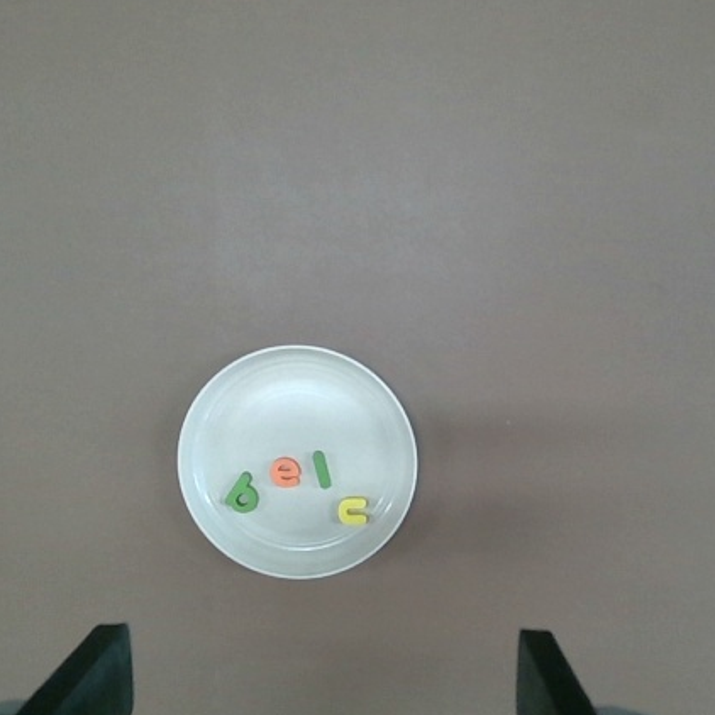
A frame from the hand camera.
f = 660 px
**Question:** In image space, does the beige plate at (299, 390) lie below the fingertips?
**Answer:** no

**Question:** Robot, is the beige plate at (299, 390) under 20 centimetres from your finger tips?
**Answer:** no

